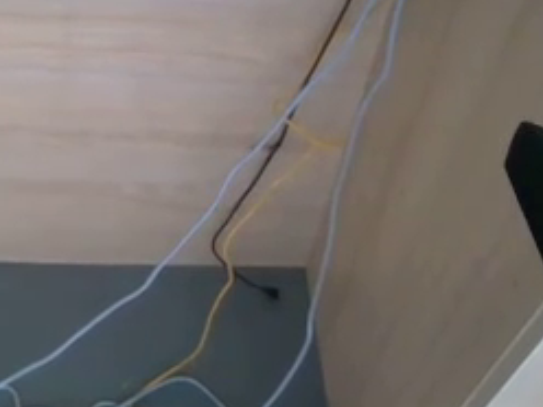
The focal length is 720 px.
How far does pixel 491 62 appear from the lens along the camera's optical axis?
2.303 feet

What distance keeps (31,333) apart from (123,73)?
46.3 cm

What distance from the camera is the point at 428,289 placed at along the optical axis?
824mm

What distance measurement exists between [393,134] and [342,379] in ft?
1.287

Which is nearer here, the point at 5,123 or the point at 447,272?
the point at 447,272

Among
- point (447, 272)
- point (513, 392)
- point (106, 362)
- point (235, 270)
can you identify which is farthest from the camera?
point (235, 270)

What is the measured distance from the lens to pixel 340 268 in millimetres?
1127

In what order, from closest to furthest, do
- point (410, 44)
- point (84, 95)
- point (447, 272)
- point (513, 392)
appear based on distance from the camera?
1. point (513, 392)
2. point (447, 272)
3. point (410, 44)
4. point (84, 95)

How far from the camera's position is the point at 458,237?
760mm

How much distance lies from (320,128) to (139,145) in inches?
10.43

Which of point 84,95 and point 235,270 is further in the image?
point 235,270

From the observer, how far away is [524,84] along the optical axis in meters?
0.647

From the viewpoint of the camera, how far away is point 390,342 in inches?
36.67

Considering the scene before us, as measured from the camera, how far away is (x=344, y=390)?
1096mm

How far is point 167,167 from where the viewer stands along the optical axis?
3.643ft

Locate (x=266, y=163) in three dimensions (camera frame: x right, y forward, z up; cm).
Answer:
(-0.9, 111.6, 5.7)

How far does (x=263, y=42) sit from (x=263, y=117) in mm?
126

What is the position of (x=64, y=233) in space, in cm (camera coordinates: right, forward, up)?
(-34.2, 119.4, -5.3)

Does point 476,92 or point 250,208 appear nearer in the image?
point 476,92

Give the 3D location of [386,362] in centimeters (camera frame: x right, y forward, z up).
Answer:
(13.9, 93.9, -19.7)

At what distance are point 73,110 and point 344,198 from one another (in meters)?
0.414

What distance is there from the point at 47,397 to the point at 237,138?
0.485 metres

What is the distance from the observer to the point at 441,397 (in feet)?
2.610
